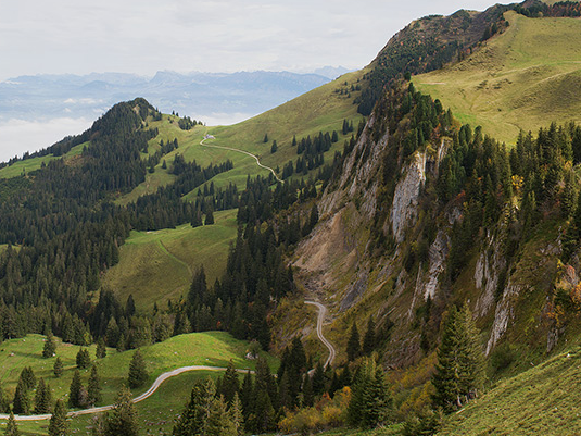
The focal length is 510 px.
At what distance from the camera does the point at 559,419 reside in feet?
105

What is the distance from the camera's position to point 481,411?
44.8 meters

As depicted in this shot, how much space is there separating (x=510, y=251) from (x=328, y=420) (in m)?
34.9

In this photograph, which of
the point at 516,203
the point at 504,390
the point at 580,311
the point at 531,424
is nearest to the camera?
the point at 531,424

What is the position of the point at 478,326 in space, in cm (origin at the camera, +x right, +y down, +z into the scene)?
(2548, 1482, 7858)

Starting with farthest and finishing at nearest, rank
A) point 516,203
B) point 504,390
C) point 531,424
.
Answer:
point 516,203, point 504,390, point 531,424

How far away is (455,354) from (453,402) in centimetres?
457

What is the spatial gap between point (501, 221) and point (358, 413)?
122 ft

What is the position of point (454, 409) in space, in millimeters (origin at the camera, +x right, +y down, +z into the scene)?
(14934, 17865, 53431)

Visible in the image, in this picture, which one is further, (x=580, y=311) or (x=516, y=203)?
(x=516, y=203)

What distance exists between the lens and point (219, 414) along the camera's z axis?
55.4m

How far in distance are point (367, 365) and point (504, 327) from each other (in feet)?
56.1

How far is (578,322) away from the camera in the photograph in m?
56.8

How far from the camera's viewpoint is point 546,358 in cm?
5651

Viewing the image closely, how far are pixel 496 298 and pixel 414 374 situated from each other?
18322 millimetres

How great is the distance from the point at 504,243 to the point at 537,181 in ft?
32.8

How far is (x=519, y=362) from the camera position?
200 ft

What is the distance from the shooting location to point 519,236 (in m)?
77.9

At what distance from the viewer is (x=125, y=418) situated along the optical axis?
75.8m

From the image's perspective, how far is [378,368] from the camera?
65.9 meters

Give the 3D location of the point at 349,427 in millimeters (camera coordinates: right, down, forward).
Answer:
(6704, 26339, 69687)

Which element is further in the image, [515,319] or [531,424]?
[515,319]
